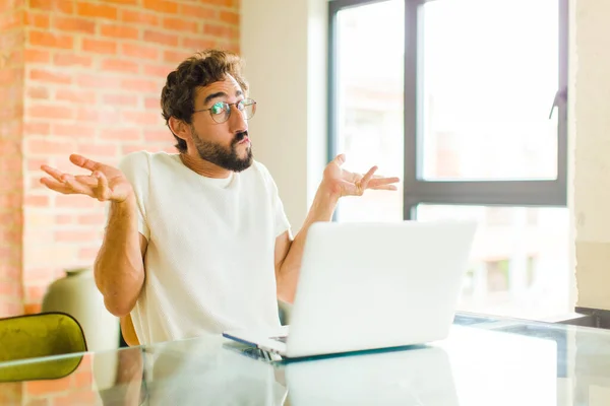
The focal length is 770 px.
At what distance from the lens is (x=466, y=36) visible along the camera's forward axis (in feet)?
10.9

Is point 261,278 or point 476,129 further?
point 476,129

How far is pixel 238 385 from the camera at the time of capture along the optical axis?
109cm

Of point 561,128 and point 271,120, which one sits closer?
point 561,128

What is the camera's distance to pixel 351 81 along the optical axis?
152 inches

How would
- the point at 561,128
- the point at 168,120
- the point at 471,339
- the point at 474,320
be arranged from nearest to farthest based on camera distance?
the point at 471,339, the point at 474,320, the point at 168,120, the point at 561,128

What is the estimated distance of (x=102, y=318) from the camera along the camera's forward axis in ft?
10.6

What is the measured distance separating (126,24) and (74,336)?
227 cm

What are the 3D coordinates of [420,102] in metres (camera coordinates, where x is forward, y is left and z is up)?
(3.49, -0.52, 0.46)

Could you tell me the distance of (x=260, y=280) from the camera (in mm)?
2084

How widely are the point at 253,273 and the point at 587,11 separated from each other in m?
1.35

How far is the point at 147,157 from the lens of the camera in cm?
207

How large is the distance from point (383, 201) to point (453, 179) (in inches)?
20.0

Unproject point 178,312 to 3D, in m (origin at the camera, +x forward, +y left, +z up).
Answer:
(1.99, 0.33, -0.28)

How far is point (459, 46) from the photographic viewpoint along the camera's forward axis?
337 cm

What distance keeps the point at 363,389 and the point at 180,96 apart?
1.34 metres

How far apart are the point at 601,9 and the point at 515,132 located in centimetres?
81

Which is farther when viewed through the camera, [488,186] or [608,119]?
[488,186]

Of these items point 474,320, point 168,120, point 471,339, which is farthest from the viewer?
point 168,120

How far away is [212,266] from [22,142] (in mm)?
1669

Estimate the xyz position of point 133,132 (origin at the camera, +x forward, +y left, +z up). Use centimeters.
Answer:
(367, 81, 34)

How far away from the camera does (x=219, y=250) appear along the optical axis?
204cm

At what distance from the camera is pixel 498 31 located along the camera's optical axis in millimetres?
3186
